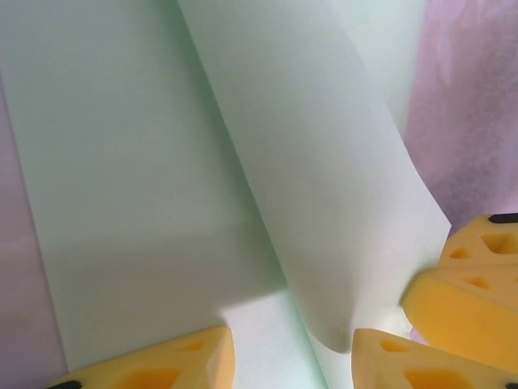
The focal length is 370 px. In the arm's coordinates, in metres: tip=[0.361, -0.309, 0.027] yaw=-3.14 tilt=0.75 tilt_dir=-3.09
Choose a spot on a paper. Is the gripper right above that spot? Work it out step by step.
Paper: at (135, 169)
Where the gripper would land: (266, 324)
Error right in the picture ≈ -0.028 m
Error up in the picture ≈ 0.050 m
Picture right, in the arm's axes = (cos(yaw), sin(yaw)) = (cos(-3.14), sin(-3.14)) = (-1.000, -0.002)
Picture up, in the arm's axes = (-sin(yaw), cos(yaw)) = (0.002, -1.000)
Move = error right × picture right + error up × picture up = -0.028 × (-1.000, -0.002) + 0.050 × (0.002, -1.000) = (0.028, -0.050) m
Goal = tip + move = (0.361, -0.309) + (0.028, -0.050) = (0.389, -0.359) m
Distance to move = √(0.028² + (-0.050)²) = 0.057 m
Lined up (within 0.02 m)? 0.057 ≥ 0.02, so no
